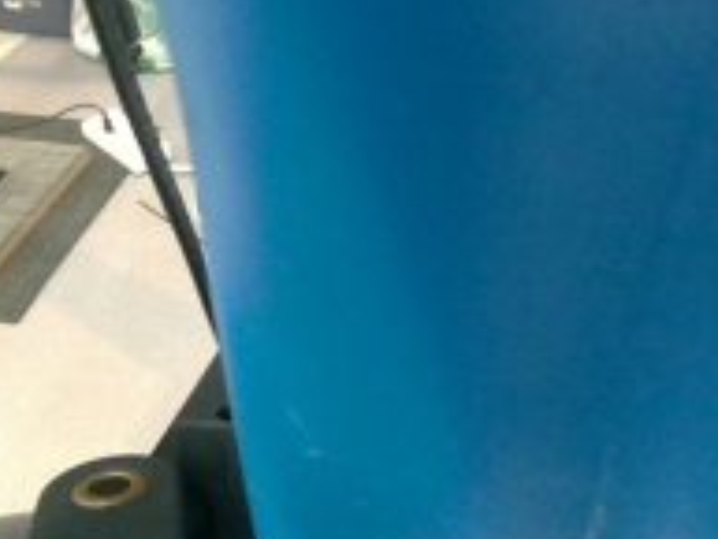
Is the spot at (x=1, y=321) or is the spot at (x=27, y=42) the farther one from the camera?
the spot at (x=27, y=42)
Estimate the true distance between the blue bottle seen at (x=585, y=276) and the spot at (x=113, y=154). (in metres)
2.10 m
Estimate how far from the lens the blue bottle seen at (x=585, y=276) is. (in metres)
0.05 m
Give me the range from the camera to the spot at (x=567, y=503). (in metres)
0.06 m
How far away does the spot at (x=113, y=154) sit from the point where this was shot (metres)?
2.04 m
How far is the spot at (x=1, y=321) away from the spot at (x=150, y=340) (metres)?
0.29 m
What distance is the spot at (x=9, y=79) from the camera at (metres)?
2.39 m
